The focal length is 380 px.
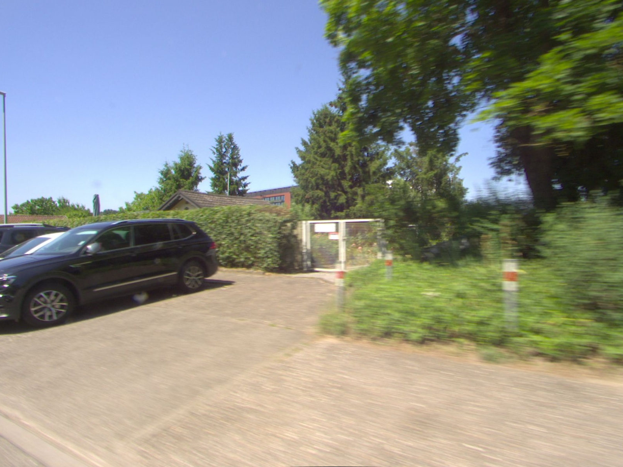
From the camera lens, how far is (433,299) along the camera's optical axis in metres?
4.28

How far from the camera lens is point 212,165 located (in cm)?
5090

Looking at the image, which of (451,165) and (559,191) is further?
(451,165)

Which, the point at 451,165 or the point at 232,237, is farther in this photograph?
the point at 451,165

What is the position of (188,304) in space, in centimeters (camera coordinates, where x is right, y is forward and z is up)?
(-221, 703, -124)

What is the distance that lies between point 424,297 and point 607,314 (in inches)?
75.6

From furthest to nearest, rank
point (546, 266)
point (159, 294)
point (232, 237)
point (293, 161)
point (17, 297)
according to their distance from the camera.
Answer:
point (293, 161)
point (232, 237)
point (159, 294)
point (17, 297)
point (546, 266)

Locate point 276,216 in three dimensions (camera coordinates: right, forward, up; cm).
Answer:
(-99, 1106, 47)

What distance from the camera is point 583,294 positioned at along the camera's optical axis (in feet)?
13.4

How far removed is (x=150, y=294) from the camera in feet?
27.9

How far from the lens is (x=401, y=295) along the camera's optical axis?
189 inches

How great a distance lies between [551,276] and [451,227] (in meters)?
3.44

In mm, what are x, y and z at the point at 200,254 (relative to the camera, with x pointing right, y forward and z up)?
(-2523, 8890, -471)

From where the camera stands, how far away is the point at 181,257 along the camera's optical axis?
27.6ft

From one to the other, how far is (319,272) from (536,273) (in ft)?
22.6

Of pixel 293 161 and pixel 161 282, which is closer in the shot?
pixel 161 282

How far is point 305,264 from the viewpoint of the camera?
12140 mm

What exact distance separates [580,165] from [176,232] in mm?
9193

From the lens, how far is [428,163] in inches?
1050

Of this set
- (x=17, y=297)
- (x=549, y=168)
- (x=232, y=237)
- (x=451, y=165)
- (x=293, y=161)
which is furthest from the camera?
(x=293, y=161)

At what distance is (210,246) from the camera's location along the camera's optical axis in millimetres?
9273

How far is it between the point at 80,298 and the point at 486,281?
21.5 feet

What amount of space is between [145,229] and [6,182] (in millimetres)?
16276
